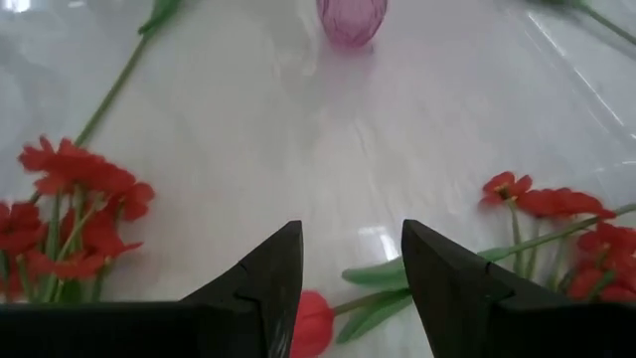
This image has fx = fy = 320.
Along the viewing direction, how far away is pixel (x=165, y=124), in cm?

26.3 cm

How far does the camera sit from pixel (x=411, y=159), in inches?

9.7 in

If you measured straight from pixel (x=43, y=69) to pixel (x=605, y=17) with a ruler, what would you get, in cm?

54.5 cm

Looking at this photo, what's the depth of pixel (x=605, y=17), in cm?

31.9 cm

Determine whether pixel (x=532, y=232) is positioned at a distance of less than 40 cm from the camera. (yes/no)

yes

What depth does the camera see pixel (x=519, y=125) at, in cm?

26.0 cm

